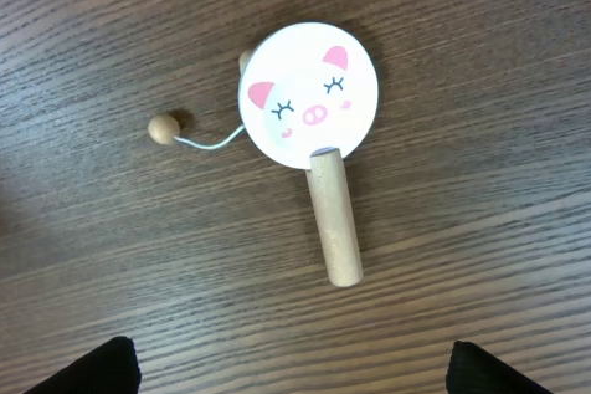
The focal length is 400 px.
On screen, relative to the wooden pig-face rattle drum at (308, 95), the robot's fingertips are lower.
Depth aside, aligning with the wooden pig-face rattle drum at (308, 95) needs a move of 5 mm right and 49 mm up.
